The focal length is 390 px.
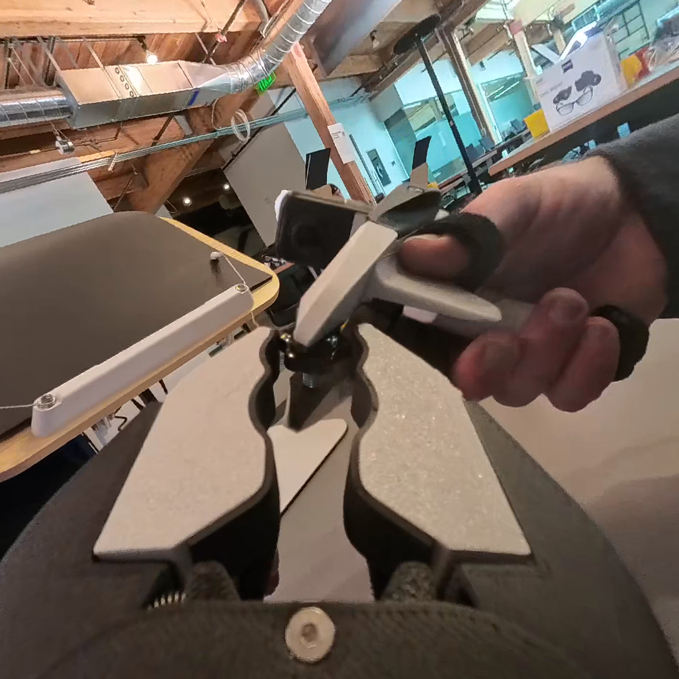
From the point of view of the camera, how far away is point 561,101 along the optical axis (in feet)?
5.475

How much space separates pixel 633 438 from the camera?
22.6 centimetres

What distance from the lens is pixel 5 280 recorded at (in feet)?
1.181

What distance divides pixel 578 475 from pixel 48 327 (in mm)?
397

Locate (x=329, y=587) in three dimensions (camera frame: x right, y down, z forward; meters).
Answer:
(-0.008, 0.151, 0.227)

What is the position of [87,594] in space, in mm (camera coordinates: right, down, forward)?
(-37, 37, 52)

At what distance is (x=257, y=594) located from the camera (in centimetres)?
21.9

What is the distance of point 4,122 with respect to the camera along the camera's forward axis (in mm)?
2689

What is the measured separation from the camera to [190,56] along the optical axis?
183.47 inches

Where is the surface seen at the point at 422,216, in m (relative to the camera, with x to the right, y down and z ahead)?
(0.033, -0.050, 0.169)

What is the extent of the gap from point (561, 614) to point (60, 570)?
0.240 feet

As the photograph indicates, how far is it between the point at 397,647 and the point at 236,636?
0.020 m

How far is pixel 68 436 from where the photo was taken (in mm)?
255

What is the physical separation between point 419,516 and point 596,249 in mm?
167

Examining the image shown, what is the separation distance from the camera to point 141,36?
388.4 centimetres

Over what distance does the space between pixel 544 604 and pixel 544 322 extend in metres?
0.130

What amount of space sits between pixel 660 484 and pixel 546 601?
0.614 feet

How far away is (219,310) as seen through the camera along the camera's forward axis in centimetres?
35.1
